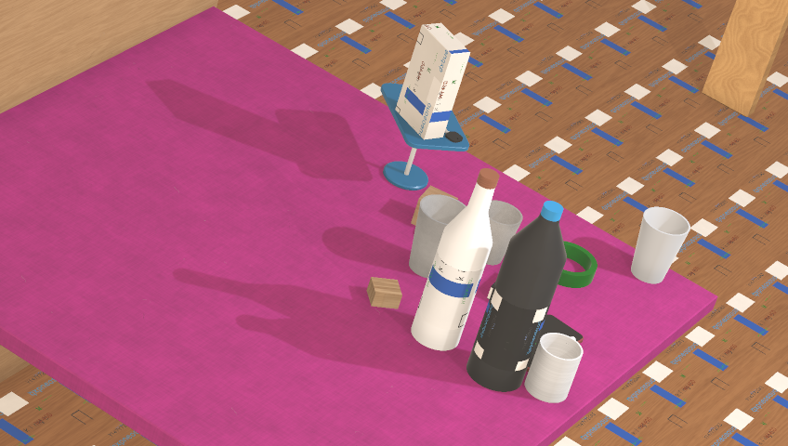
Distance of the surface at (489,24) from camera < 10 m?
(A) Yes
(B) No
A
Distance of the bottle at (456,270) relative to the cup at (431,229)?
(A) 0.19 m
(B) 0.10 m
(C) 0.36 m
(D) 0.05 m
A
Estimate how far from the lens the bottle at (456,270) is.
(A) 3.07 m
(B) 4.54 m
(C) 9.90 m
(D) 6.70 m
B
Of the surface at (566,439) and the mug at (554,367), which sits deeper in the scene?
(A) the surface at (566,439)
(B) the mug at (554,367)
A
I'd like the distance from the camera to the surface at (221,352).
(A) 4.46 m
(B) 2.10 m
(C) 1.44 m
(D) 3.06 m
A
Which one is more in the foreground, the surface at (255,32) or the surface at (496,342)?
(A) the surface at (496,342)
(B) the surface at (255,32)
A
